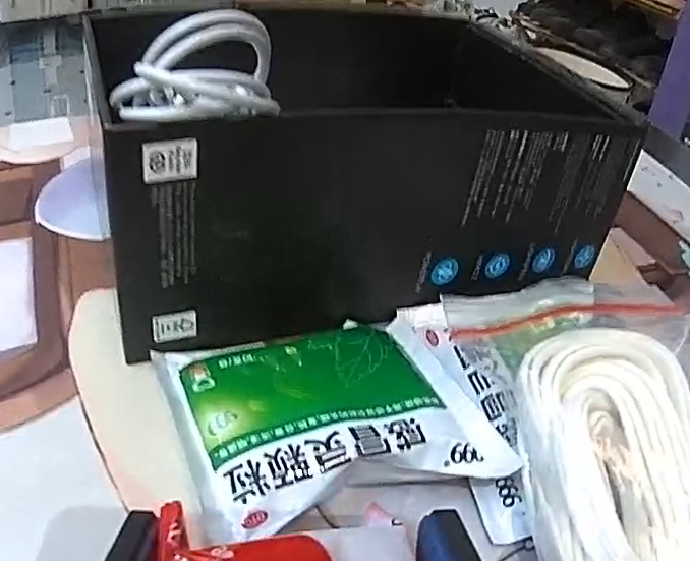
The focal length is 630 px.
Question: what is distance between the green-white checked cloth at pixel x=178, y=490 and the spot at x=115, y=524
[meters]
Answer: no green-white checked cloth visible

Question: Does the photo show a bagged white strap coil? Answer yes or no.
Answer: yes

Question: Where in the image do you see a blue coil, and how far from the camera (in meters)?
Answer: not in this picture

Question: For the spot at x=192, y=161 and the black open box at pixel x=361, y=207, whose distance to the camera is larger?
Answer: black open box at pixel x=361, y=207

